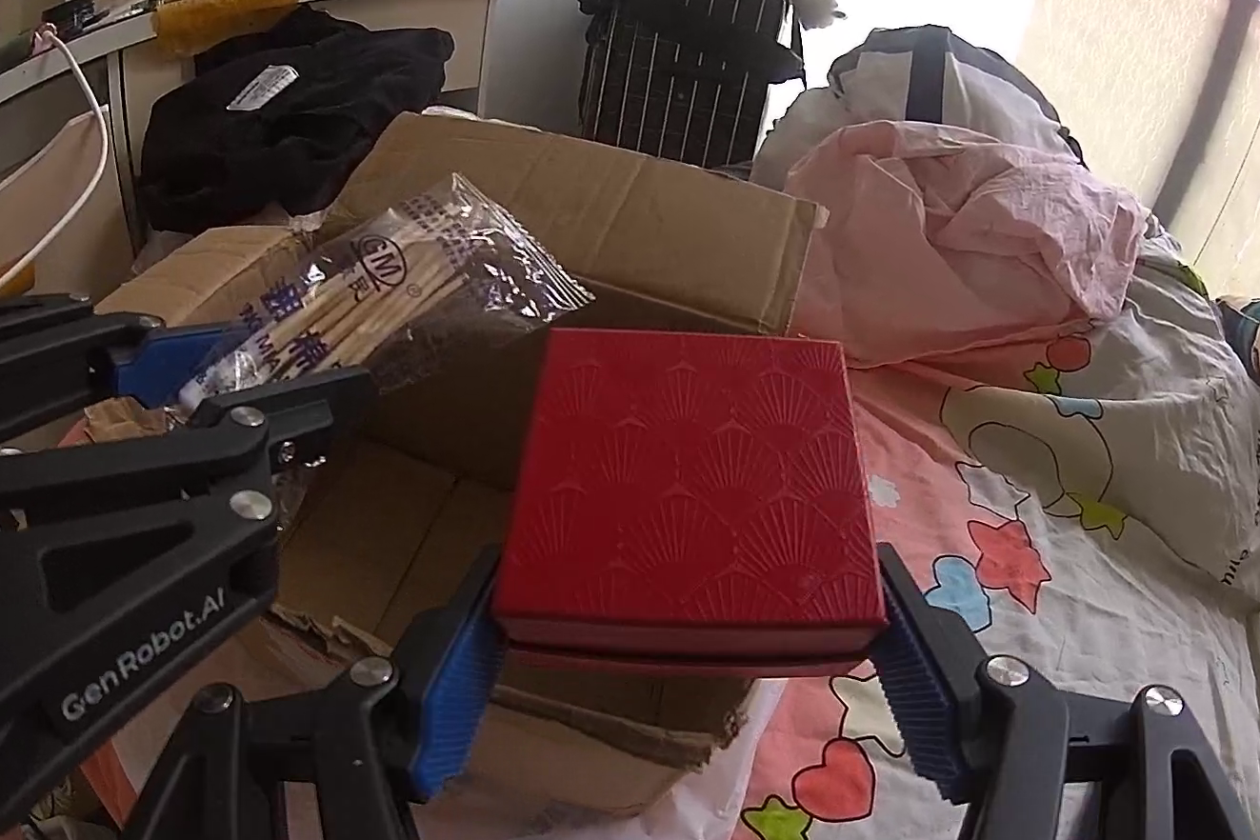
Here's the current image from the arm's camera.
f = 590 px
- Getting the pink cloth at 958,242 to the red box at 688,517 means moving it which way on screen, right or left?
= left
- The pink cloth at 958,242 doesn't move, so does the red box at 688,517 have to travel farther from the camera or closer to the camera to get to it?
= farther
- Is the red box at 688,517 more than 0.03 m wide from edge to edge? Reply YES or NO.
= YES
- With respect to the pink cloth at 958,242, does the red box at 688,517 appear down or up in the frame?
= down
